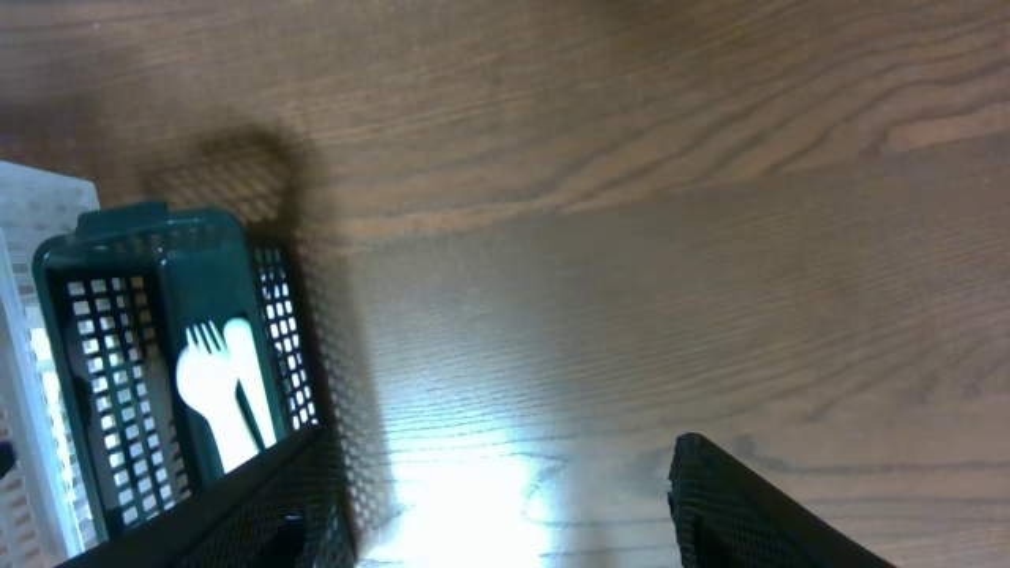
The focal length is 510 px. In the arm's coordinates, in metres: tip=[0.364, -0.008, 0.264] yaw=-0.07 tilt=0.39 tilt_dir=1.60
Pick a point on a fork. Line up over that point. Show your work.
Fork: pixel (205, 371)
Where the gripper would land: (517, 316)
Error right in the image ≈ -0.228 m
Error up in the image ≈ -0.043 m
Image right, in the arm's axes = (cos(yaw), sin(yaw)) = (cos(-0.07), sin(-0.07)) = (0.998, -0.070)
Image up, in the arm's axes = (-sin(yaw), cos(yaw)) = (0.070, 0.998)
Move = error right × image right + error up × image up = -0.228 × (0.998, -0.070) + (-0.043) × (0.070, 0.998) = (-0.231, -0.027) m
New position = tip + move = (0.364, -0.008) + (-0.231, -0.027) = (0.133, -0.035) m
Length of the move = √((-0.231)² + (-0.027)²) = 0.233 m
Lined up already (within 0.02 m)? 0.233 ≥ 0.02, so no
